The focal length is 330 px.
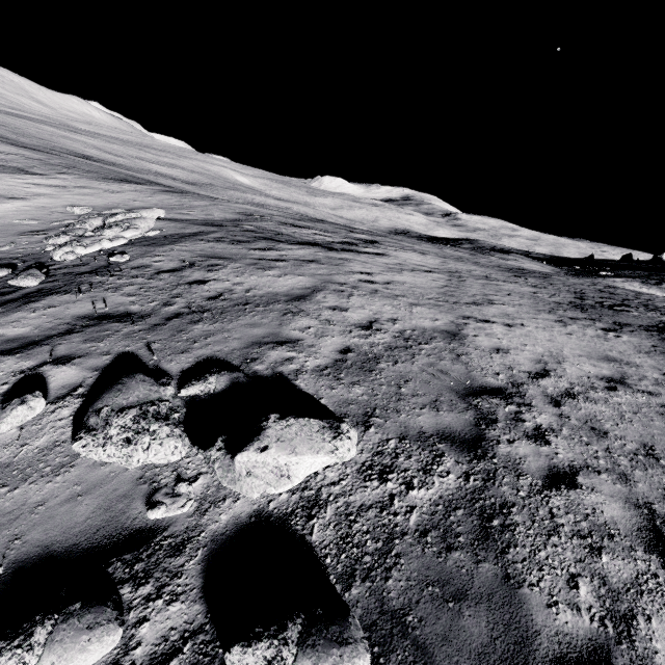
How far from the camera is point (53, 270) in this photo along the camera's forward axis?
10062mm

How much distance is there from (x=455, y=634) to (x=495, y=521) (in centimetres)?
129

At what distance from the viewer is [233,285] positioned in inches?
378

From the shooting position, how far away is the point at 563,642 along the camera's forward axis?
2797 mm

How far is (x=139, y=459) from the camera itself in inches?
165

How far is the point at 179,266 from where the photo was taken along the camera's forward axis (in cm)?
1027

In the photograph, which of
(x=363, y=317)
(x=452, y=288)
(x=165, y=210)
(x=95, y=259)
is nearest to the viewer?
(x=363, y=317)

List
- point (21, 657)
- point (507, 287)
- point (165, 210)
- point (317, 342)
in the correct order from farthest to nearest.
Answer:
point (165, 210) > point (507, 287) > point (317, 342) > point (21, 657)

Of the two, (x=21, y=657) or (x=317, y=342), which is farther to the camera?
(x=317, y=342)

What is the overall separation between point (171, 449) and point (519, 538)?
4.20 meters

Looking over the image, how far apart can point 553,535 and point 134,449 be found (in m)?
5.04

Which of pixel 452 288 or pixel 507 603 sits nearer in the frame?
pixel 507 603

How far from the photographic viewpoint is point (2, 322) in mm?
7195

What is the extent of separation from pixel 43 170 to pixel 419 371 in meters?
28.6

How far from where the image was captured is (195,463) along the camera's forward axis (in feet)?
13.9

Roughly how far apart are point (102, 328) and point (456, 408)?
7397 mm

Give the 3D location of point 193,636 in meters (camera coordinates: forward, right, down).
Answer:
(2.89, -1.21, 2.64)

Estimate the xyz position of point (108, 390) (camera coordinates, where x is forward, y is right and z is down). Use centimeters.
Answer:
(510, -343, 88)

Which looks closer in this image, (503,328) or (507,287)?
(503,328)

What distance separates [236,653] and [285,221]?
19.8 metres

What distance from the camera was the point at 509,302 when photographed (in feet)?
42.8

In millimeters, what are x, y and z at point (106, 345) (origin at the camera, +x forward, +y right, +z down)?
(6590, -4479, 257)

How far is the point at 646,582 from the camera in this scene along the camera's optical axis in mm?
3371
